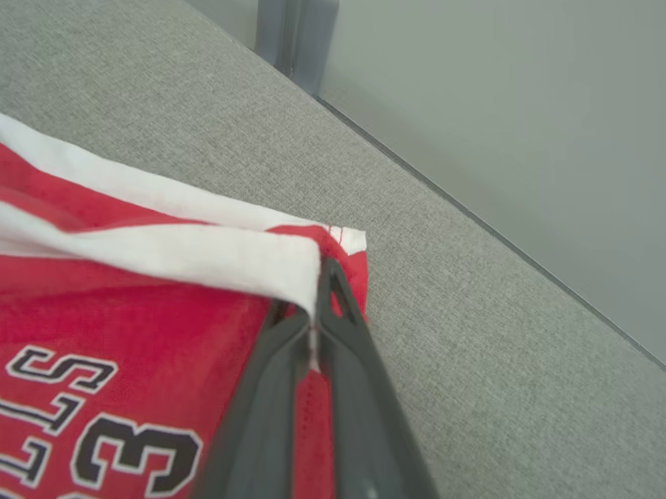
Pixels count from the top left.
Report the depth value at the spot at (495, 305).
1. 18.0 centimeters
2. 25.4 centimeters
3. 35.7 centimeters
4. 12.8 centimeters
1. 18.0 centimeters
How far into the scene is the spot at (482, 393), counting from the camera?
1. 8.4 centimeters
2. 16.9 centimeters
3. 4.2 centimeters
2. 16.9 centimeters
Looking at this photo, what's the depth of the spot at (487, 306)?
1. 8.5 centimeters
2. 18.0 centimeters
2. 18.0 centimeters
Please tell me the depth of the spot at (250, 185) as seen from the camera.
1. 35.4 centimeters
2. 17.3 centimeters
2. 17.3 centimeters
